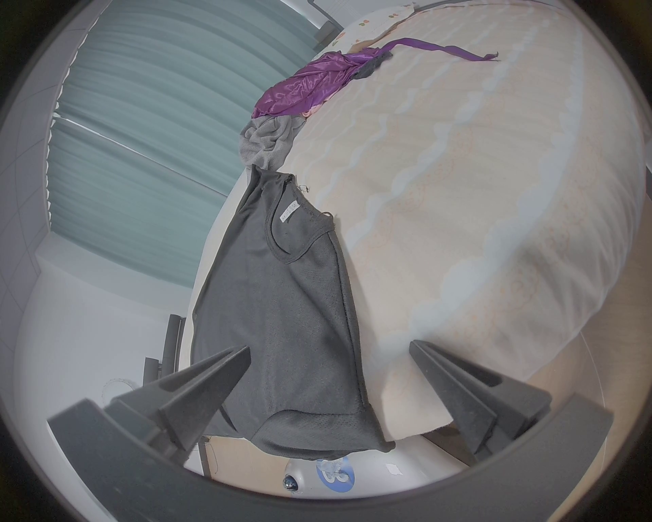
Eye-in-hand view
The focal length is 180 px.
In camera coordinates, point [434, 349] has a depth of 6.7 cm.
The camera is separated from point [285, 164] by 32.4 cm.
Measured in 3D, the distance from point [181, 305] to point [321, 136] is 294.1 cm.
